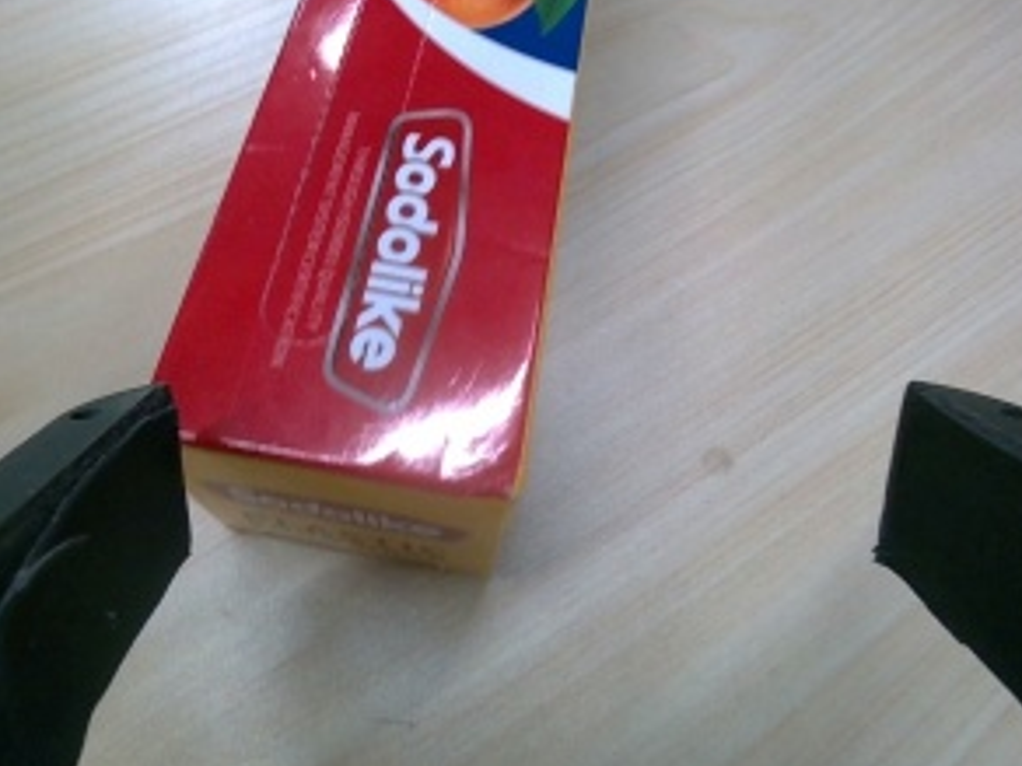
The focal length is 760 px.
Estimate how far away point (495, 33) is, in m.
0.13
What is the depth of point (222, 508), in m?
0.13
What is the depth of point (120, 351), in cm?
16.1
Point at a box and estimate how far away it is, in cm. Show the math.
Position in the image: (348, 365)
Edges: (214, 216), (547, 261)
Apparent size = sqrt((547 - 214)**2 + (261 - 216)**2) = 336 px
Physical size ~ 5.2 cm
Distance from the camera = focal length * physical size / apparent size = 760 * 5.2 / 336 = 11.8 cm
